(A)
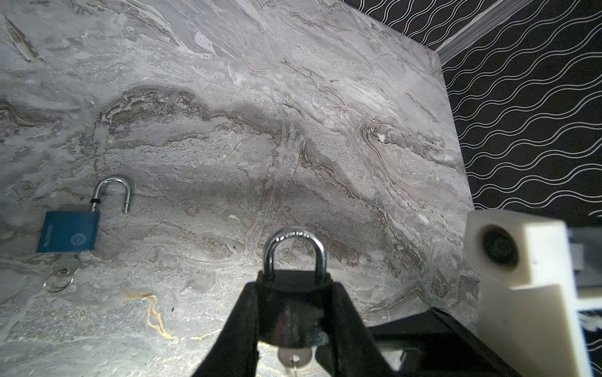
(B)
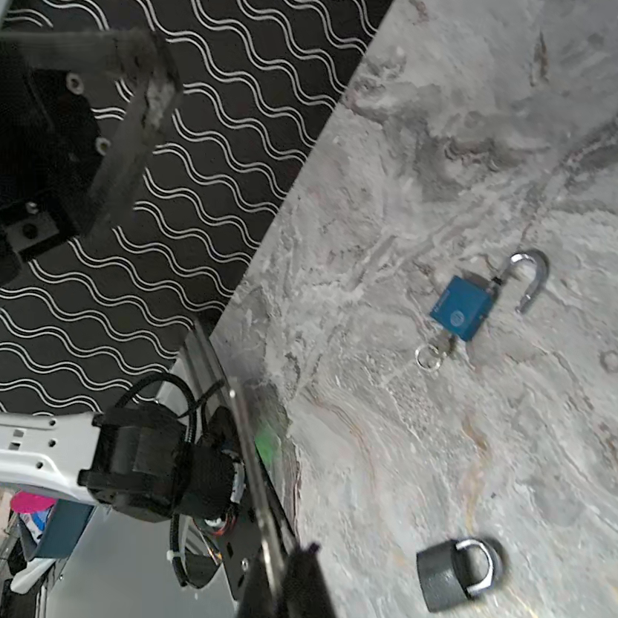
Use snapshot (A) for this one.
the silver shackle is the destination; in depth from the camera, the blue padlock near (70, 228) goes closer
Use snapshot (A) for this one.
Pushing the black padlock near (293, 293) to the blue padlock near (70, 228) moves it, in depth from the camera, farther
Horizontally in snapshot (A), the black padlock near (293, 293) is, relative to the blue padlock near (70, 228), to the right.
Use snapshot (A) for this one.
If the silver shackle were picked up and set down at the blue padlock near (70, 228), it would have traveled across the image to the left.
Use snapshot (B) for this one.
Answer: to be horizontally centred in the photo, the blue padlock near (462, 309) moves left.
